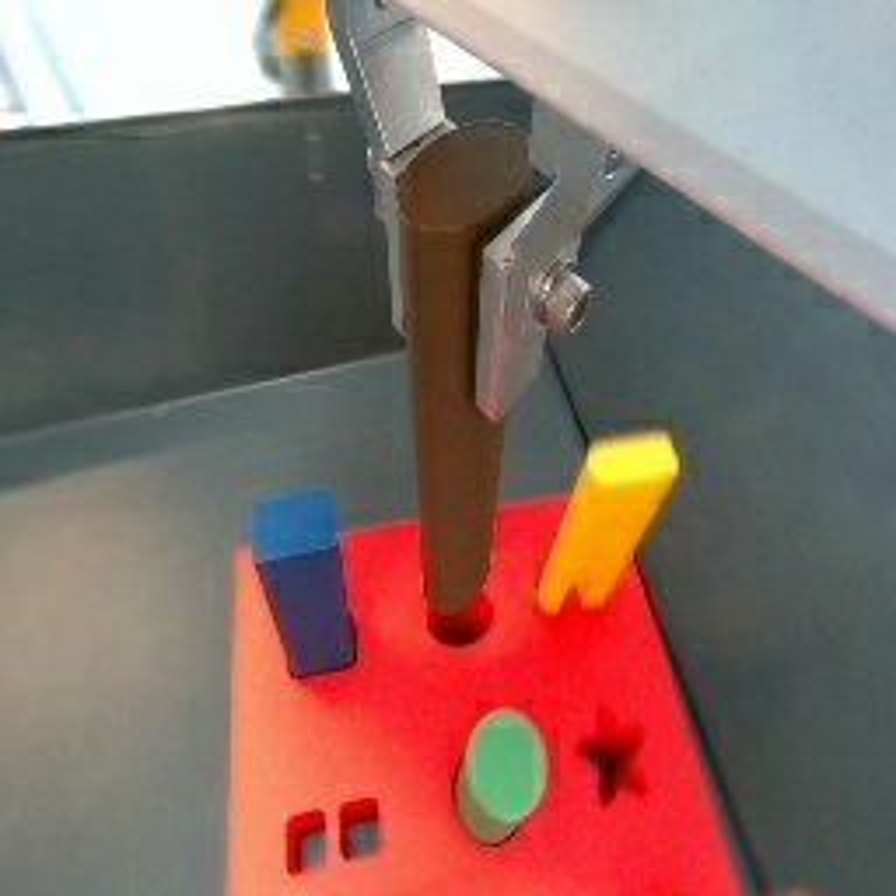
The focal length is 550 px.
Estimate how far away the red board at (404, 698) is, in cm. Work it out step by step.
Actual size ≈ 23.2 cm
Edges: (232, 698), (677, 698)
Apparent size = 677 - 232 = 445 px
Depth = focal length × actual size / apparent size = 550 × 23.2 / 445 = 28.7 cm
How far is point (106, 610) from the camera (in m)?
0.339
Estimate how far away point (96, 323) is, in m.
0.365
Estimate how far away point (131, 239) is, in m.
0.345
